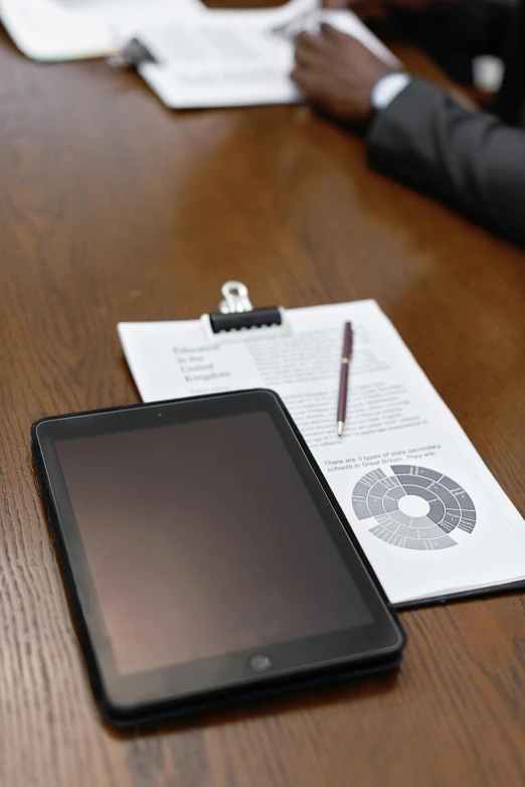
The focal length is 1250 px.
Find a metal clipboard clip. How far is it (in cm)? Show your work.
Pixel: (242, 318)
Opposite edges: (202, 315), (288, 321)
Size in pixels = √((288 - 202)² + (321 - 315)²) = 86 px
Real size ≈ 6.6 cm
Depth = focal length · real size / size in pixels = 1250 · 6.6 / 86 = 95.9 cm
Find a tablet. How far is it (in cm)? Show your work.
Pixel: (204, 557)
Opposite edges: (41, 421), (349, 674)
Size in pixels = √((349 - 41)² + (674 - 421)²) = 399 px
Real size ≈ 23.6 cm
Depth = focal length · real size / size in pixels = 1250 · 23.6 / 399 = 73.9 cm
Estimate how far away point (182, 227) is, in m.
1.093
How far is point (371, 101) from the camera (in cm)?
125.9
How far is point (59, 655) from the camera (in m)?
0.709
